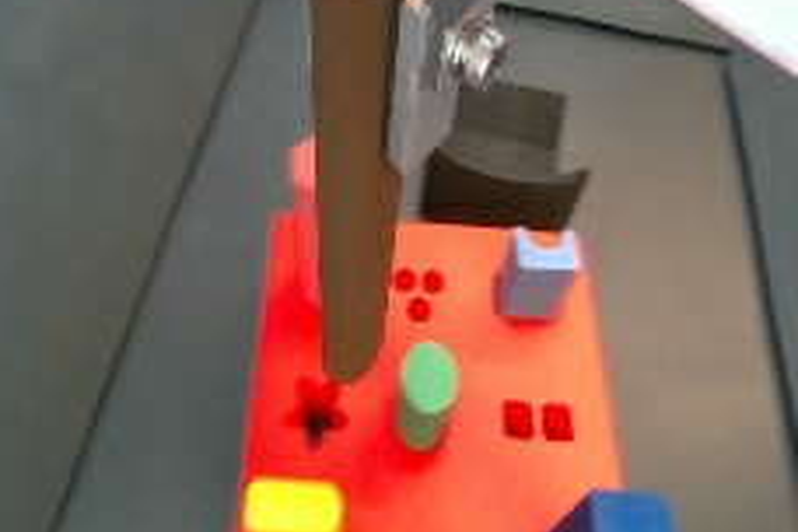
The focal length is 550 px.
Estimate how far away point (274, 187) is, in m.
0.49
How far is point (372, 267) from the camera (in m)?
0.19
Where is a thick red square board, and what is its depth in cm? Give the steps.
Location: (484, 498)
Edges: (250, 434), (614, 434)
Size in pixels = 614 − 250 = 364 px
True size ≈ 22.9 cm
Depth = focal length × true size / size in pixels = 550 × 22.9 / 364 = 34.6 cm
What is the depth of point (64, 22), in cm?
43.0
